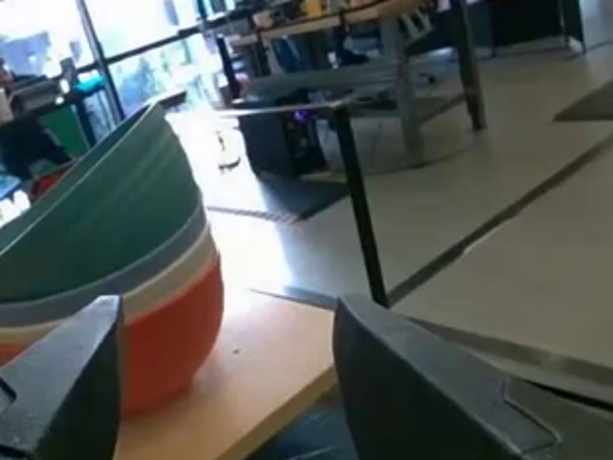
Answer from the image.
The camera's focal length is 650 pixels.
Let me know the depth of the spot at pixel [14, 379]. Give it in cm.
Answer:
around 6.9cm
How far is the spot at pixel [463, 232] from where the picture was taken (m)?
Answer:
around 2.914m
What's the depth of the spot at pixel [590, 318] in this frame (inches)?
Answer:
around 83.6in
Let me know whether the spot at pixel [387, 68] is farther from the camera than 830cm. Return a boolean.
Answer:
false
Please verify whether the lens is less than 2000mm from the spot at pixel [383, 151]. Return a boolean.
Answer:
false
